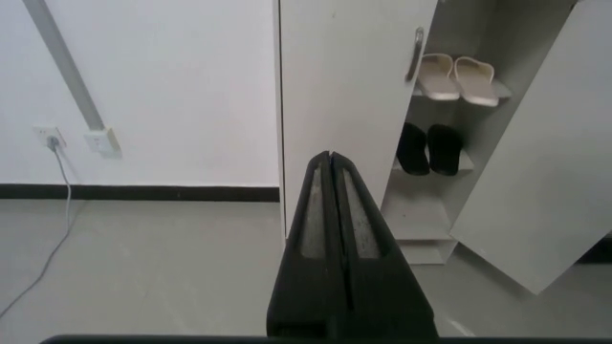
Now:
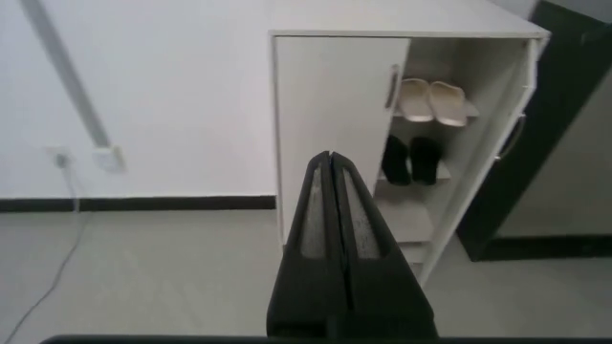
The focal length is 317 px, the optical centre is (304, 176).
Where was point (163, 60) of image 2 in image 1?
[160, 33]
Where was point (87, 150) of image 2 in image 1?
[80, 132]
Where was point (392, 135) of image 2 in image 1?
[409, 120]
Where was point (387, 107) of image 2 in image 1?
[408, 80]
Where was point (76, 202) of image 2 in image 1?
[69, 189]
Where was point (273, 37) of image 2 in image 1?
out of view
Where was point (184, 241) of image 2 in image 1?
[181, 232]
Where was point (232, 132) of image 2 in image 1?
[234, 115]
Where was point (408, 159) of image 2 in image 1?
[427, 147]
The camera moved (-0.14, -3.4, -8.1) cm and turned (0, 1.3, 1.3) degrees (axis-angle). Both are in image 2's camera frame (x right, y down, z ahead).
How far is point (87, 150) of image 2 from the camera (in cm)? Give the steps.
Match in image 1: (80, 132)
Lens distortion: small
Corrected for the turn = (80, 132) rotated by (0, -1.3, -1.3) degrees = (68, 137)
Parallax in x = 68 - 87 = -19 px
Pixels from centre = 68 - 304 = -236 px
Depth = (focal length * move right - pixels from centre * move ahead) / parallax = (317 * (-0.14) - (-236) * (-8.1)) / (-19) = (-44.38 - 1911.6) / (-19) = -1955.98 / (-19) = 102.9 cm
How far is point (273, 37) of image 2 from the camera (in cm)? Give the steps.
Match in image 1: out of view, so can't triangulate
Depth: about 53.6 cm
